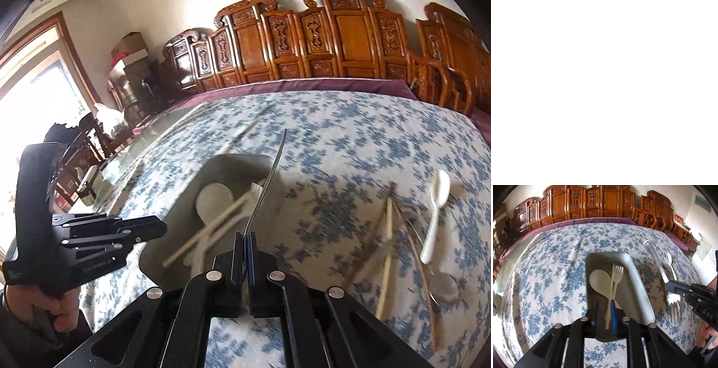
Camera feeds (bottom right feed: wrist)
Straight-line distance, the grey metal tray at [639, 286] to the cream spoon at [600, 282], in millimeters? 91 millimeters.
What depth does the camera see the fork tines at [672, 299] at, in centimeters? 11.8 centimeters.
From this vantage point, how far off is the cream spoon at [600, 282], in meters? 0.202 meters.
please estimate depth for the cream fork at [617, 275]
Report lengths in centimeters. 23.1 centimeters.
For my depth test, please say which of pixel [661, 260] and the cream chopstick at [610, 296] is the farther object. Pixel [661, 260].
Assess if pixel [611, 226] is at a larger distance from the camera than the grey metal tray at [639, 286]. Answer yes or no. Yes.
